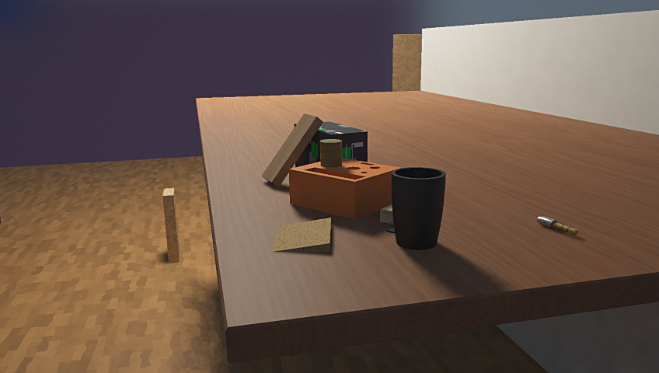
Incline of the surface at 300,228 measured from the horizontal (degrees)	9°
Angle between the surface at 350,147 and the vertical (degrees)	0°
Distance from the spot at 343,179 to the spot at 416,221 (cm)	13.7 cm
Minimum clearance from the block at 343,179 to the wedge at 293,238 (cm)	3.3 cm
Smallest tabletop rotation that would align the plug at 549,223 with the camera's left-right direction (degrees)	64°
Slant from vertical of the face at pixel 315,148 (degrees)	0°
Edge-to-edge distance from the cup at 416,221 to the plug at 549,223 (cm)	13.2 cm
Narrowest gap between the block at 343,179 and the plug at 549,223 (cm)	17.3 cm
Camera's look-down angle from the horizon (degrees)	14°
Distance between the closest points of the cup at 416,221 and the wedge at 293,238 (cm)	6.7 cm
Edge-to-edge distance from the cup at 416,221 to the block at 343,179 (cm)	7.5 cm
